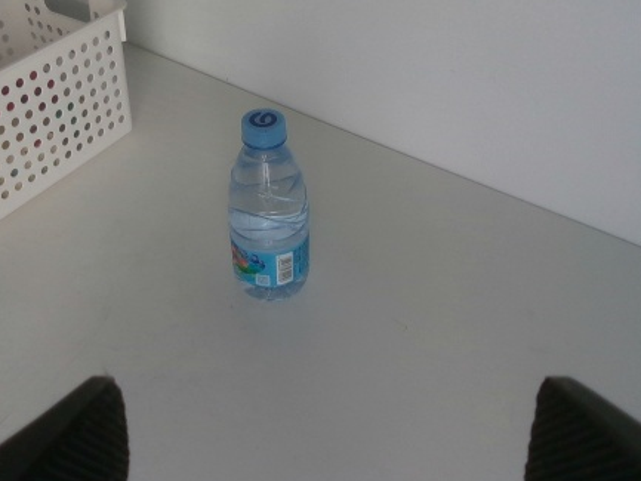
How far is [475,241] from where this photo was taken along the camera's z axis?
628 millimetres

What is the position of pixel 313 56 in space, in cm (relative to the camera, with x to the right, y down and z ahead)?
(-0.8, -19.6, 71.6)

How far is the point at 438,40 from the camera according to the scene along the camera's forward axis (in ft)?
2.022

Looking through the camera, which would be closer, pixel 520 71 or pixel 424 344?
pixel 424 344

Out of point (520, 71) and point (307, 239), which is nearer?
point (307, 239)

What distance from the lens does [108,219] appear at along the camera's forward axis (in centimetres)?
64.1

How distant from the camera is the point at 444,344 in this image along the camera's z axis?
1.781ft

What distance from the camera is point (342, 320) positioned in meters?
0.557

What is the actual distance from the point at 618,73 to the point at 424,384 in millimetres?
289

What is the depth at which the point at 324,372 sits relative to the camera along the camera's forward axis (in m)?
0.520

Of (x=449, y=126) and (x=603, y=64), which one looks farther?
(x=449, y=126)

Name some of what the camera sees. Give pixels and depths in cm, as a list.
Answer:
- bottle (271, 212): 48.0 cm

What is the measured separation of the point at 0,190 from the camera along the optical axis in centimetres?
61.3

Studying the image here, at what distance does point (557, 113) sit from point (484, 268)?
0.149 m

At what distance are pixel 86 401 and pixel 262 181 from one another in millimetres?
375

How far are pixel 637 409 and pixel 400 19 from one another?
0.385 m

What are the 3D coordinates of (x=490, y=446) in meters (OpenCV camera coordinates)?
(0.120, 0.145, 0.478)

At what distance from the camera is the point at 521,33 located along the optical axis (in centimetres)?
56.7
